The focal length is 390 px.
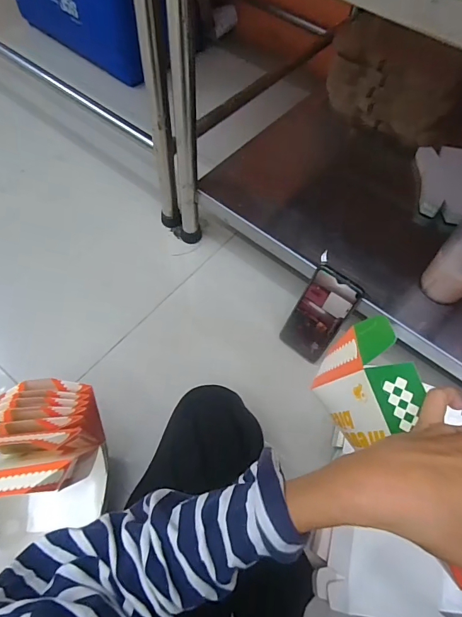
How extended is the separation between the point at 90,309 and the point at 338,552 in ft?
3.274

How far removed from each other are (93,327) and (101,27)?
83.6 centimetres

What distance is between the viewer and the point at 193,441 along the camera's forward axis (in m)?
0.481

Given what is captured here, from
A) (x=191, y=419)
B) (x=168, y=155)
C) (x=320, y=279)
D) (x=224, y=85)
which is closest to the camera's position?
(x=191, y=419)

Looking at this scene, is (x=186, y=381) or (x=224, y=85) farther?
(x=224, y=85)

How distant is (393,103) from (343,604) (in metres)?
0.805

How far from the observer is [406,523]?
0.191 metres

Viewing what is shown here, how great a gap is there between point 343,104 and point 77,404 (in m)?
0.740

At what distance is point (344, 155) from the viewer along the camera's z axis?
81.5 cm

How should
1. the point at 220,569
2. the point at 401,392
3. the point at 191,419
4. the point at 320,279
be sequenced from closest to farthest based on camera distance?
the point at 220,569, the point at 401,392, the point at 191,419, the point at 320,279

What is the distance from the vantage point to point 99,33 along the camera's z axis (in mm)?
950

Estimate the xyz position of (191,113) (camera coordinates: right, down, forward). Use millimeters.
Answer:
(-55, -273, 545)

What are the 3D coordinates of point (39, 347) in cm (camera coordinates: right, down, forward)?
(-60.2, 12.3, 123.3)

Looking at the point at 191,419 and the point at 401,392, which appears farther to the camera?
the point at 191,419

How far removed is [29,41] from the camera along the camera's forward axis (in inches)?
51.51

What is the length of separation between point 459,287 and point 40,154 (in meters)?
1.040

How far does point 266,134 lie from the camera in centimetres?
74.5

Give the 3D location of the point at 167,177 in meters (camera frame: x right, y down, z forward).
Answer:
(-0.113, -0.232, 0.693)

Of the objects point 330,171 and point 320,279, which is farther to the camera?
point 330,171

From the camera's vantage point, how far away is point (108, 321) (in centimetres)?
129.8

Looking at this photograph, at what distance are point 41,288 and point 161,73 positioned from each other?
0.884 metres

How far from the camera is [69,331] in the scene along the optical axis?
1272 millimetres

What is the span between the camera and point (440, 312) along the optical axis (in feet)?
2.000
